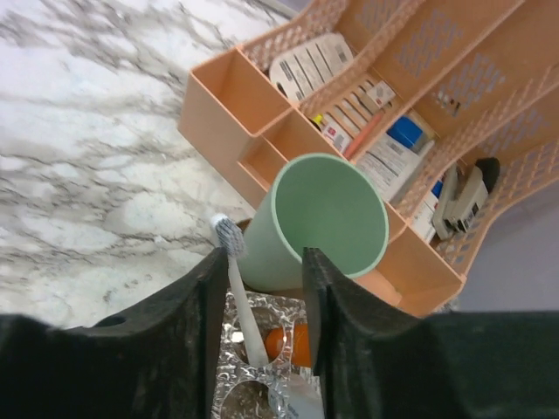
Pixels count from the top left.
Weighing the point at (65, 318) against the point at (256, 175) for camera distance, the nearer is the point at (65, 318).
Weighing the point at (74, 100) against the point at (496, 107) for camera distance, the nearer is the point at (74, 100).
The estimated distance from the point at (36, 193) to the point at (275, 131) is 22 cm.
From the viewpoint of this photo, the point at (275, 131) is 35 cm away.
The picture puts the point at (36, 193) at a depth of 30 cm.
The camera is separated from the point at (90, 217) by 31 cm.
